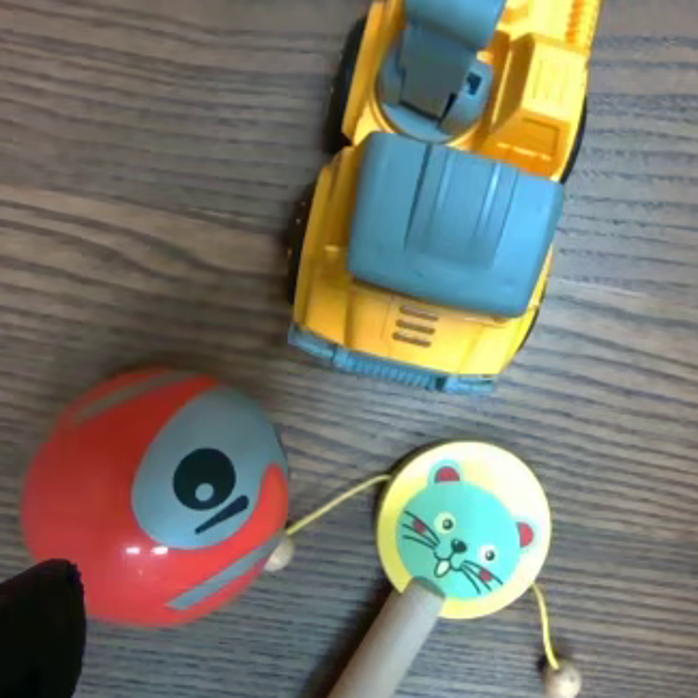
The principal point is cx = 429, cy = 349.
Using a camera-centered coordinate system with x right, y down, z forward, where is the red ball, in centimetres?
(-5.5, 2.7, 14.0)
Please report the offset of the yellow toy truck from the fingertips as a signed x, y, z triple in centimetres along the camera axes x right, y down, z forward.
(0.1, -5.9, 3.8)
